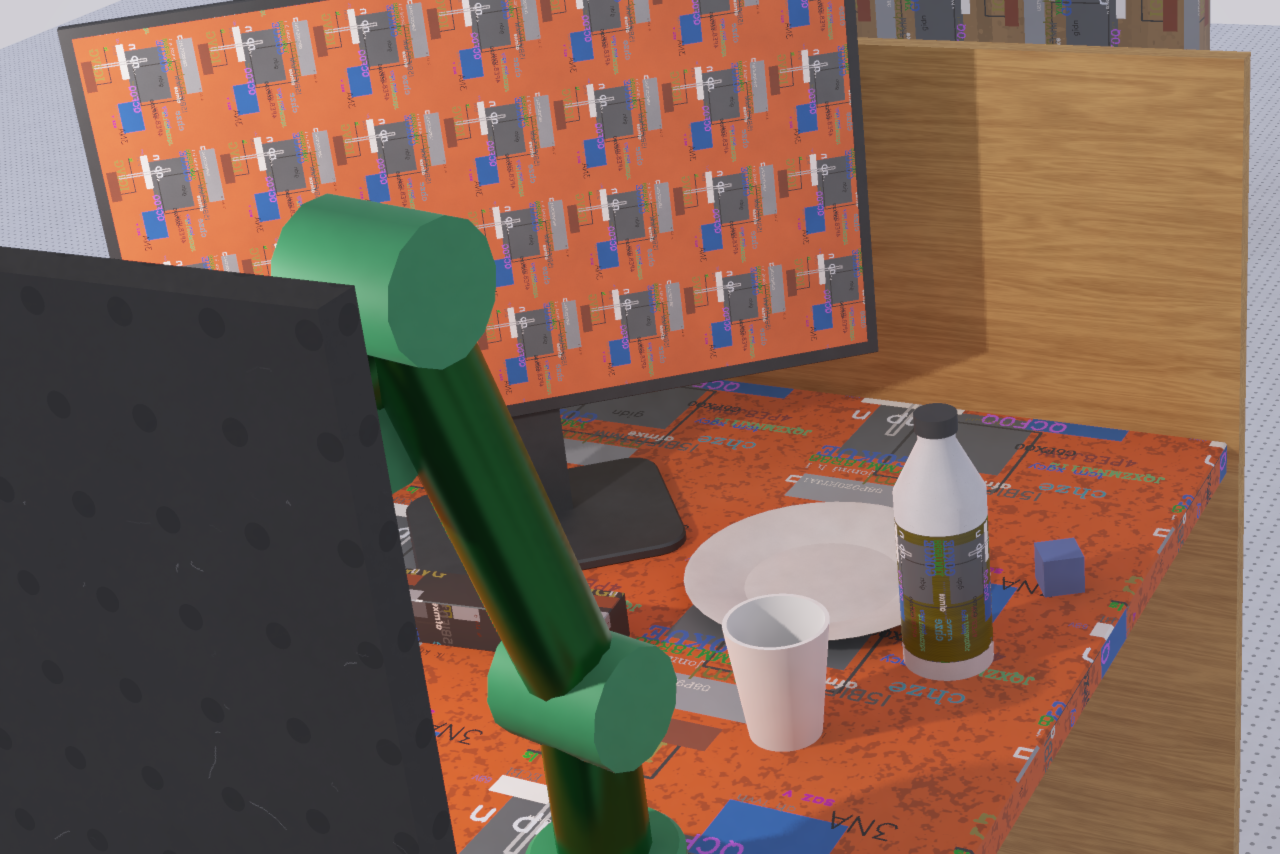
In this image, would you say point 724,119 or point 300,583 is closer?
point 300,583

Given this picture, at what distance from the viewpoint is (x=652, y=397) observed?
6.505 feet

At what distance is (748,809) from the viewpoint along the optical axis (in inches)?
54.56

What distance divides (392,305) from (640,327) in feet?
2.31

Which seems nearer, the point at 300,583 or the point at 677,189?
the point at 300,583

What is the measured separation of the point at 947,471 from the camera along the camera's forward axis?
4.721 ft

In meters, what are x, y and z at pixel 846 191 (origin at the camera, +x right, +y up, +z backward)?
(0.165, 0.188, -1.692)

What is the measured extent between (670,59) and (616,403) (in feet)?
1.46

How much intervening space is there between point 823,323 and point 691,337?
110 millimetres

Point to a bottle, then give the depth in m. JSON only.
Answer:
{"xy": [943, 553], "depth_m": 1.452}

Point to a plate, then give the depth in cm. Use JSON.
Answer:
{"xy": [806, 563], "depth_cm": 166.1}

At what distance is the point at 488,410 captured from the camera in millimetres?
1102

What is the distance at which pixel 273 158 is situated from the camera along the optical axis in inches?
62.83

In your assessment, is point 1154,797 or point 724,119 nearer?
point 724,119

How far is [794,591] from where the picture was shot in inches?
63.94

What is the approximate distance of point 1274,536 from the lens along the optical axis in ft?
10.44

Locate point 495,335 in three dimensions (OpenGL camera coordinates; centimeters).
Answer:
(-11.5, 7.3, -168.7)

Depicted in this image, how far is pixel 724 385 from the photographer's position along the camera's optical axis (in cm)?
198.9

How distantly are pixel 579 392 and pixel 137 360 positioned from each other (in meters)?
1.02
